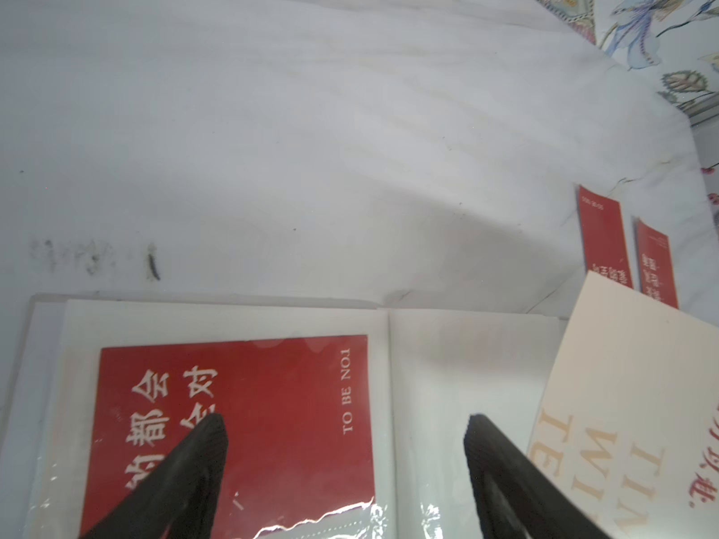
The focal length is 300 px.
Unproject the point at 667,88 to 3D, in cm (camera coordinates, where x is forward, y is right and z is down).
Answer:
(60.3, 61.1, -33.8)

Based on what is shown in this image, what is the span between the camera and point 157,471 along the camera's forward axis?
71 millimetres

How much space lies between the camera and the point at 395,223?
24.2cm

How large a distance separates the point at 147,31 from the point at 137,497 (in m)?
0.24

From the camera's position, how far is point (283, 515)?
0.17 m

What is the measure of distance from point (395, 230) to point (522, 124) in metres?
0.23

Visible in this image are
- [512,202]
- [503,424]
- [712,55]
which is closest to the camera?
[503,424]

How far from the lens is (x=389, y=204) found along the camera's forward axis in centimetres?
24.3

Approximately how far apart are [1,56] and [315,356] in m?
0.23

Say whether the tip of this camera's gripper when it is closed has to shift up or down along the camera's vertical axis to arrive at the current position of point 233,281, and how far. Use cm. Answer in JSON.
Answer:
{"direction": "up", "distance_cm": 4.2}

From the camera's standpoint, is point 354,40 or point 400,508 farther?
point 354,40

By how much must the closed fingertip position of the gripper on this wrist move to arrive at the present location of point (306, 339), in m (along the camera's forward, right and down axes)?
(0.092, -0.031, -0.008)

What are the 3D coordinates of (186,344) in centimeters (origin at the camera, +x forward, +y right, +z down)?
(16.1, -9.2, 3.7)

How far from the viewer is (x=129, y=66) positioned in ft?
0.58

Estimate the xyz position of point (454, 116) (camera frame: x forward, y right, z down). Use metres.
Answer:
(0.296, 0.093, -0.142)

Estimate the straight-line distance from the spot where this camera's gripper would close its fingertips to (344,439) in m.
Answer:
0.10

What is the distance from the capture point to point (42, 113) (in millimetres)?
155

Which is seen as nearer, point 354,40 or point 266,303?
point 266,303

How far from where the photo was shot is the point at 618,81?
1.604 ft

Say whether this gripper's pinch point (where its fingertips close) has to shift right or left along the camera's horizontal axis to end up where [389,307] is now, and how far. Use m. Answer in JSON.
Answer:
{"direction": "right", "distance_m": 0.024}

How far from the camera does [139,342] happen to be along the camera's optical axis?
0.15 m

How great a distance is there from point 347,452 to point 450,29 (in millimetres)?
386

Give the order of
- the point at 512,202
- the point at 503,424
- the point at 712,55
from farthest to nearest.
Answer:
the point at 712,55, the point at 512,202, the point at 503,424

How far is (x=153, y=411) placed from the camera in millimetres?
151

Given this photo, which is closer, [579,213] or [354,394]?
[354,394]

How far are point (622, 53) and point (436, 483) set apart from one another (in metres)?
0.73

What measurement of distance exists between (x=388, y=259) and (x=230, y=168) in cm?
12.5
